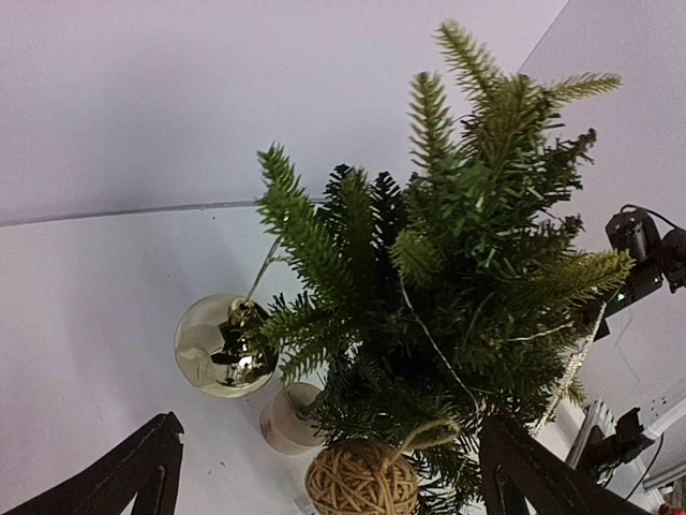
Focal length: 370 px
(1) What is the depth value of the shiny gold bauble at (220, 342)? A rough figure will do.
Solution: Estimated at 0.17 metres.
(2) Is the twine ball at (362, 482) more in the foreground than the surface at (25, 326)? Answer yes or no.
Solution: yes
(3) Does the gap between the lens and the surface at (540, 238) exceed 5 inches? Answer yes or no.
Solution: yes
